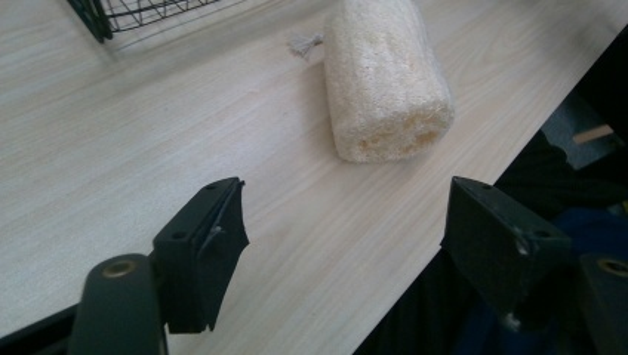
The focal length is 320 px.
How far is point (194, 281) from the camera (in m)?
0.069
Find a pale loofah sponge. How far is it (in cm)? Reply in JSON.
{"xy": [391, 104], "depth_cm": 14.5}
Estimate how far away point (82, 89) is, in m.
0.161
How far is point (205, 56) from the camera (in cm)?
18.9
